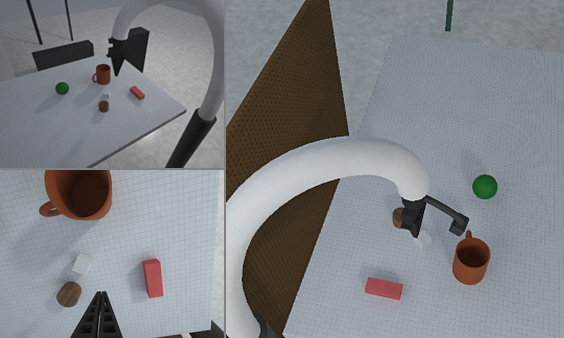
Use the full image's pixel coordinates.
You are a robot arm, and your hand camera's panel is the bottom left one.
[request] Which one's closer to my fingers, the cylinder or the mug?
[reply] cylinder
[request] How far in front of the tool tip does the block @ column 82, row 264 sit along the approach axis, ignoring sideways offset? Answer in centimeters. Leave out the unit.
[reply] 8.8
[request] Give me the side offset to the block @ column 82, row 264, measured from the fingertips. Answer in centimeters.
[reply] left 4.3
